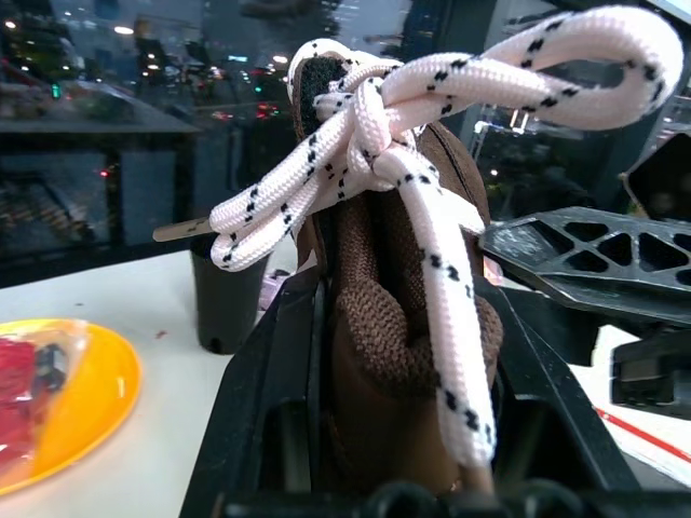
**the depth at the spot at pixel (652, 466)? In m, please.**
0.393 m.

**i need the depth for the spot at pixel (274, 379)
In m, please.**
0.062 m.

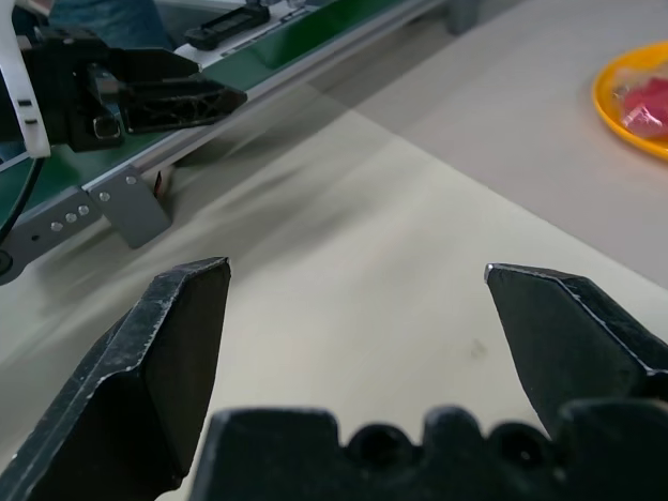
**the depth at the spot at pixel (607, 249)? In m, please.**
0.275 m.

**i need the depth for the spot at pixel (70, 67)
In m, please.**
0.215 m.

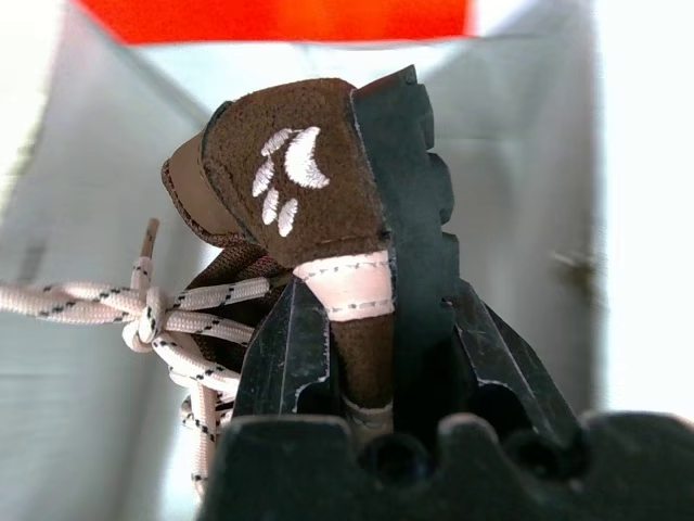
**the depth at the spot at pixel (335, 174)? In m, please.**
0.067 m.

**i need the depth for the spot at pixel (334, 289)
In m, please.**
0.065 m.

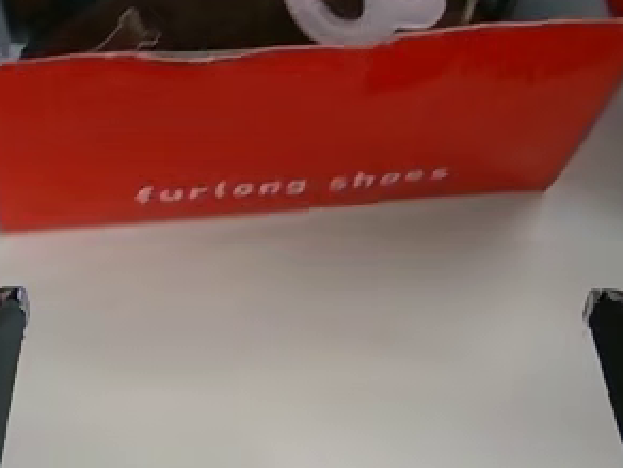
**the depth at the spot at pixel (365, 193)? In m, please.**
0.281 m.

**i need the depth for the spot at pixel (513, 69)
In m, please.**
0.236 m.

